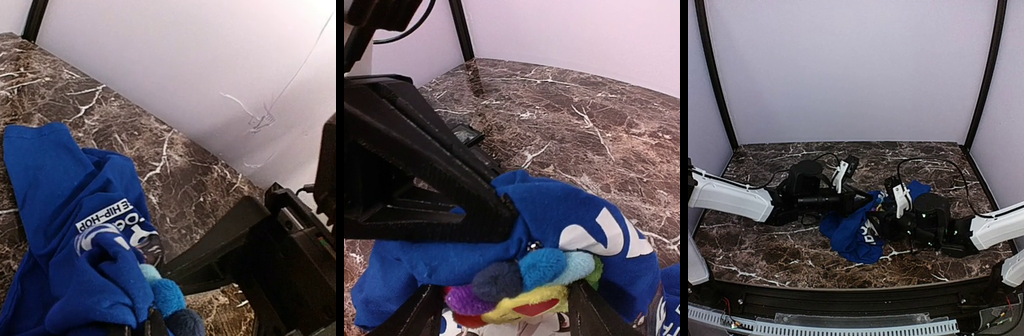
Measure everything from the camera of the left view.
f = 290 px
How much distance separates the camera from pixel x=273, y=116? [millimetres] 576
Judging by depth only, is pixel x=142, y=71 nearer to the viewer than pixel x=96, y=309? No.
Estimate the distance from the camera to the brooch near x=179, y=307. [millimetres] 106
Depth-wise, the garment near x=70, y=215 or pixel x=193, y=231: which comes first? garment near x=70, y=215
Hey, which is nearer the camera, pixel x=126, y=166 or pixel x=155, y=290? pixel x=155, y=290
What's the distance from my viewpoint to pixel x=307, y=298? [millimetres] 122
